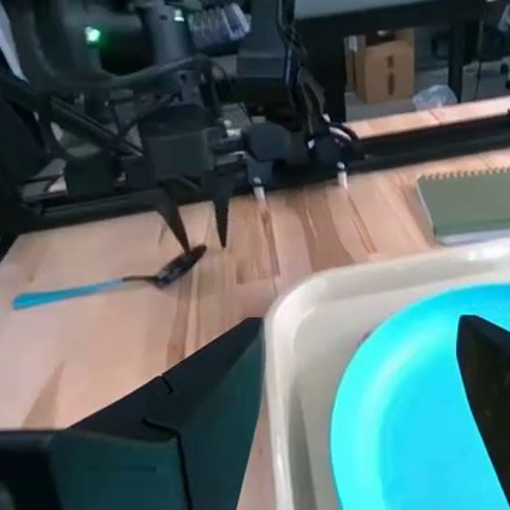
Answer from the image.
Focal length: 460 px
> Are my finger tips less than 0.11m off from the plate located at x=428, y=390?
No.
